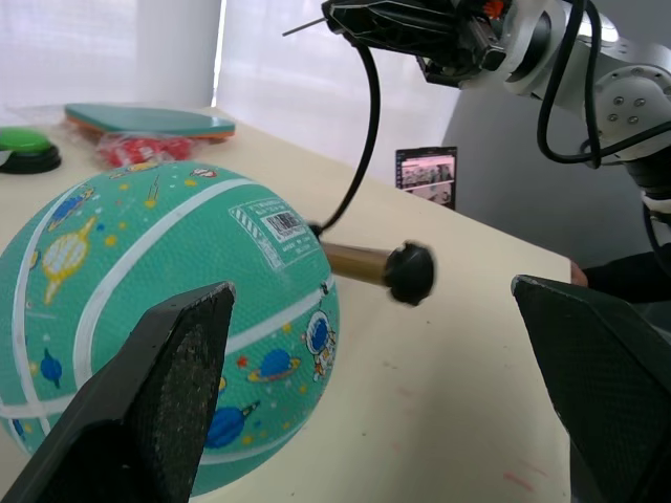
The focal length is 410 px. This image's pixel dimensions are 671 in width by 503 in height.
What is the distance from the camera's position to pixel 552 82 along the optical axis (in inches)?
10.05

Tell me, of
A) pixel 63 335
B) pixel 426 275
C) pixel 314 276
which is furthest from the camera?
pixel 426 275

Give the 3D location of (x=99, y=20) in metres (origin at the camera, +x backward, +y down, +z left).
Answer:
(-0.751, -0.423, 0.437)

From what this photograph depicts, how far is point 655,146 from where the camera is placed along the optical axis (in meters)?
0.272

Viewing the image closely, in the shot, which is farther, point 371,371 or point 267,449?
point 371,371

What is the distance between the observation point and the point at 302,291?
0.571 feet

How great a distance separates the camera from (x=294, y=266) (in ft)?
0.572

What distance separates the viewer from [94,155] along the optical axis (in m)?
0.558

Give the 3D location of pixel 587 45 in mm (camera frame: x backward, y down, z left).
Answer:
(-254, -127, -158)

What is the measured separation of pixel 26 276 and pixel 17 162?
43.8 centimetres

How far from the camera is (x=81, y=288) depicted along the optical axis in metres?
0.136

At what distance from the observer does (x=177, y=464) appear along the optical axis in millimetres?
68

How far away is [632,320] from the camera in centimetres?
7.0

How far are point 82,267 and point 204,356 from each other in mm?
85

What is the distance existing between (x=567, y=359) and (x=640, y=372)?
0.020 meters

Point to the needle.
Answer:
(305,23)

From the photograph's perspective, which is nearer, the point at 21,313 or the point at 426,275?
the point at 21,313
